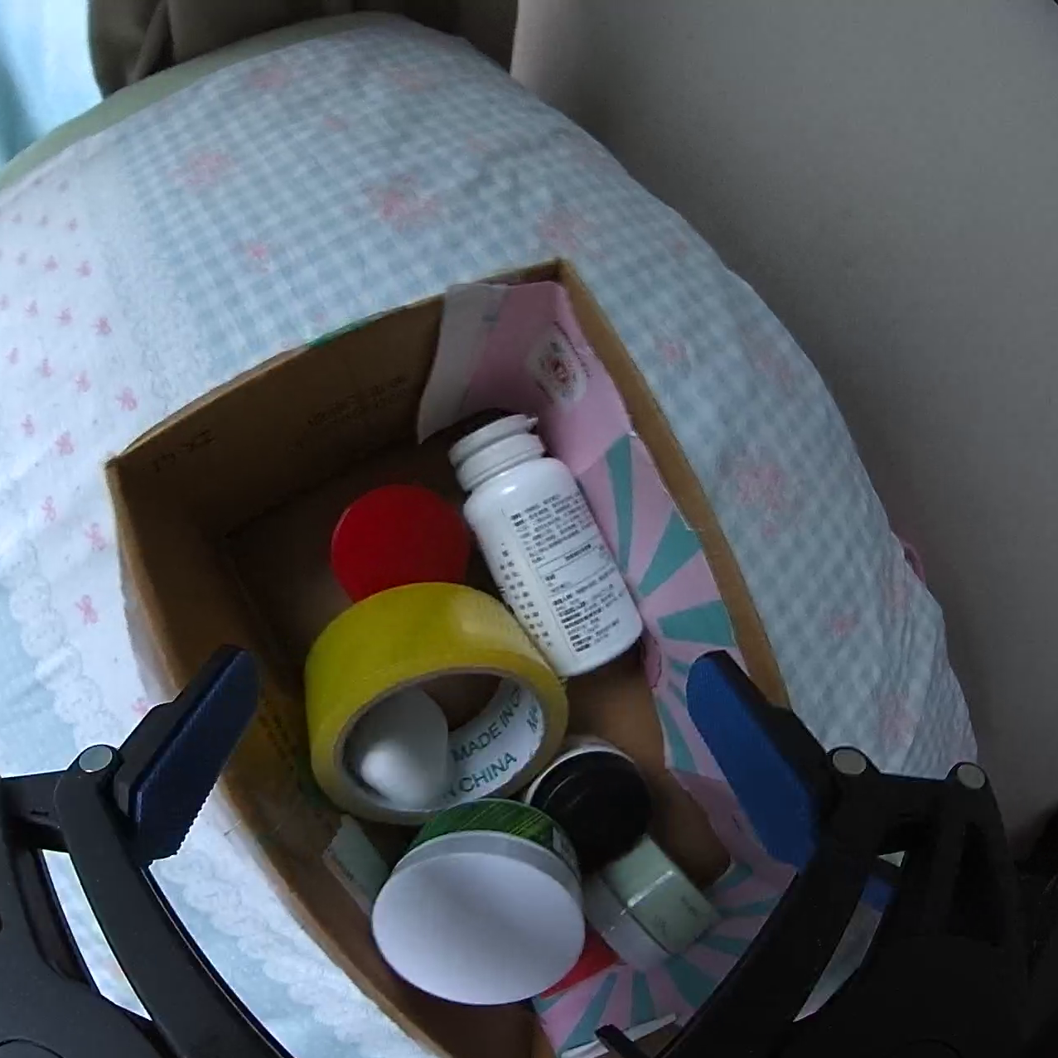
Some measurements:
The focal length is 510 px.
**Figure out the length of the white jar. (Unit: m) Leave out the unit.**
0.104

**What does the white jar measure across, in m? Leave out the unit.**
0.045

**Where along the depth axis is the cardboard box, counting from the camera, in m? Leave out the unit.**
0.189

